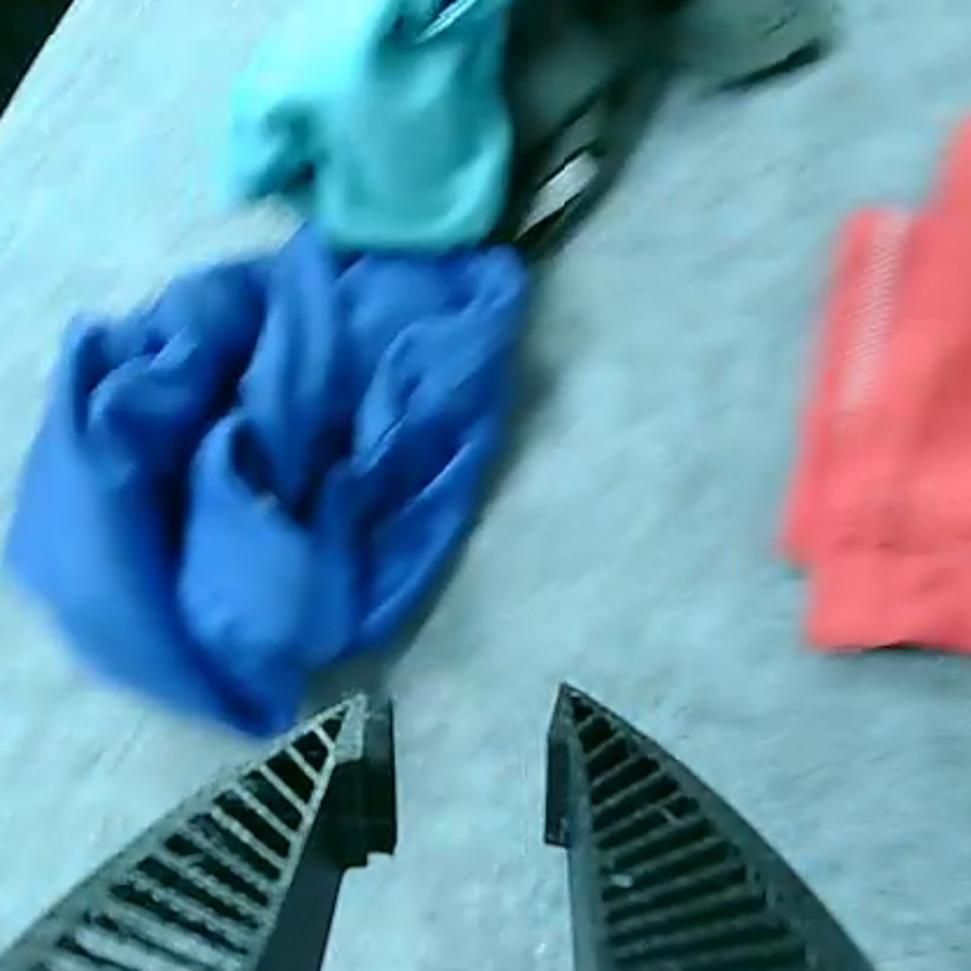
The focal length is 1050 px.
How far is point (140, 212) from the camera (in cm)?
47.5
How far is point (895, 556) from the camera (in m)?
0.266
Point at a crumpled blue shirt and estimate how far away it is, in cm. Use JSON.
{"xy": [270, 486], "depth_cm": 29.8}
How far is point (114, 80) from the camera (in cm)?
52.2
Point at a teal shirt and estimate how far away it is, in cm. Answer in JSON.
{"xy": [386, 124], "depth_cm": 31.3}
